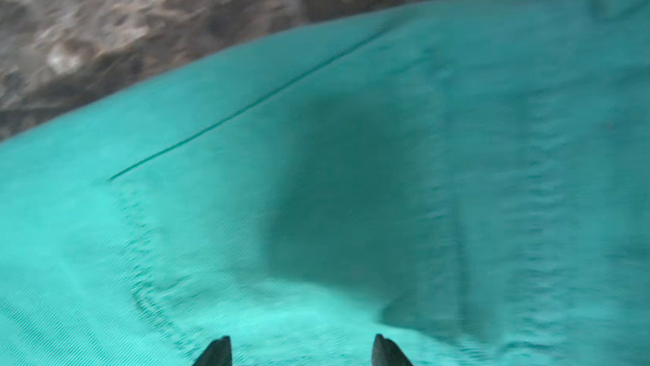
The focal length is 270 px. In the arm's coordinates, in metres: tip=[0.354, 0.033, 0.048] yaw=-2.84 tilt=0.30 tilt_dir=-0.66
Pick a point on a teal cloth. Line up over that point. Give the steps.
Teal cloth: at (408, 172)
Spot straight below the gripper: (313, 287)
Offset right in the picture ≈ 0.039 m
Offset up in the picture ≈ 0.056 m
Picture right, in the arm's axes = (cos(yaw), sin(yaw)) = (cos(-2.84), sin(-2.84)) = (-0.955, -0.297)
Picture up, in the arm's axes = (-sin(yaw), cos(yaw)) = (0.297, -0.955)
Move = offset right × picture right + offset up × picture up = 0.039 × (-0.955, -0.297) + 0.056 × (0.297, -0.955) = (-0.021, -0.065) m
Goal = tip + move = (0.354, 0.033) + (-0.021, -0.065) = (0.333, -0.032) m
Distance to move = √((-0.021)² + (-0.065)²) = 0.068 m
Already lined up (within 0.02 m)? 0.068 ≥ 0.02, so no
